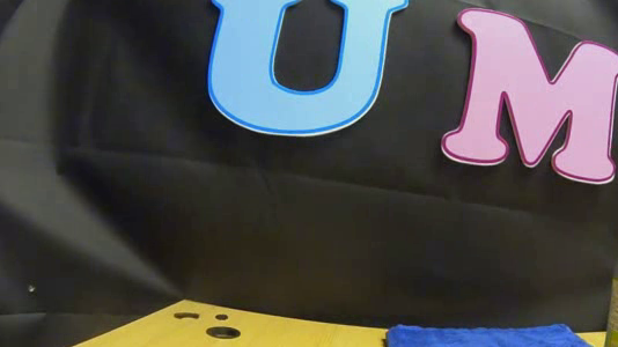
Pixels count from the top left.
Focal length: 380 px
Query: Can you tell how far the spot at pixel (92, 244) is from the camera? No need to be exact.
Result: ~64 cm
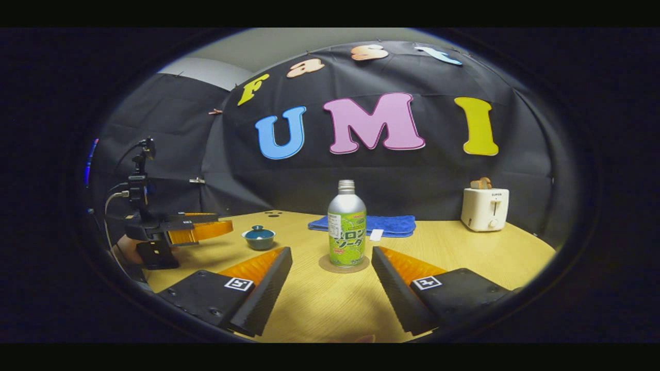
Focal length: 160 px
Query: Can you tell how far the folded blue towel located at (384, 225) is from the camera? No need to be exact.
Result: ~45 cm
